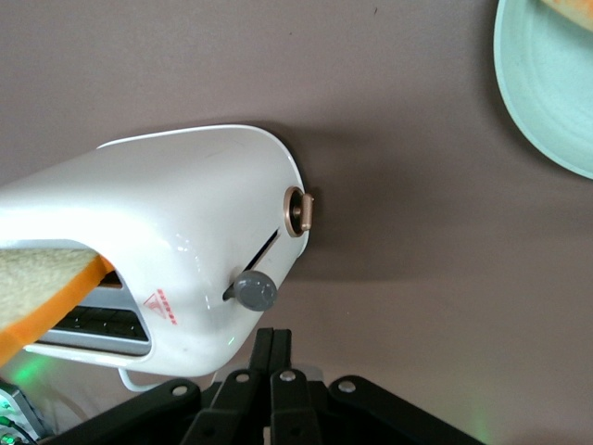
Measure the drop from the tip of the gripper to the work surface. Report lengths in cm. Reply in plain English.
The fingertips are 17.5 cm off the work surface.
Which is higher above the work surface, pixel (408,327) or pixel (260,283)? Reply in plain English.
Of pixel (408,327) and pixel (260,283), pixel (260,283) is higher.
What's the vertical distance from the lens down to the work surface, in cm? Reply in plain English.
The lens's height over the work surface is 27.6 cm.
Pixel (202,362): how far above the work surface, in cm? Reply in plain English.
Measured up from the work surface, pixel (202,362) is at 16.0 cm.
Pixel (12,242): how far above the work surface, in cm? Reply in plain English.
Relative to the work surface, the height of pixel (12,242) is 16.2 cm.
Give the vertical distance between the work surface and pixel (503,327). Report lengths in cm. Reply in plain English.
Measured up from the work surface, pixel (503,327) is at 0.0 cm.
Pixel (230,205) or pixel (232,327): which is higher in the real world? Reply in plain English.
The one that's higher is pixel (232,327).
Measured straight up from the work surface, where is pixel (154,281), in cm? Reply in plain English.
Measured up from the work surface, pixel (154,281) is at 16.3 cm.
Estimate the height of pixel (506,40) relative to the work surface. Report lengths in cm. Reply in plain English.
Measured up from the work surface, pixel (506,40) is at 1.8 cm.
